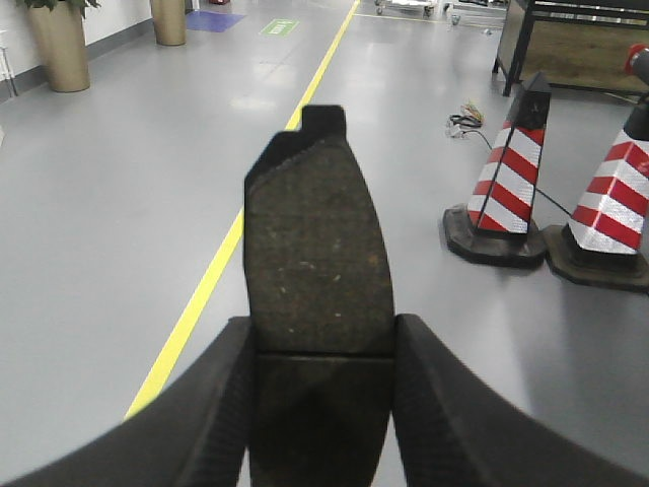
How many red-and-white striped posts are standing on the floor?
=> Two.
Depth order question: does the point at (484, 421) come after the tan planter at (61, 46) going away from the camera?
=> no
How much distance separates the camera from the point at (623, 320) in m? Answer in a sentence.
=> Looking through the camera, the point at (623, 320) is about 1.66 metres away.
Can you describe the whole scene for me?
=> This is an indoor space with a smooth grey floor and a yellow line running across it. Striped safety posts on black bases stand on the right, and planters are by the wall at the upper left. Dark gripper parts and a brown, speckled shape fill the front of the view.
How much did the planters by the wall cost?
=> The photo can't tell me that.
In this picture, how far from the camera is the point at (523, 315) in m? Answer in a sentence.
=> The point at (523, 315) lies at roughly 1.66 metres from the camera.
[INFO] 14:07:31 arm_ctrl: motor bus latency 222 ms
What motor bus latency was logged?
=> 222 ms.
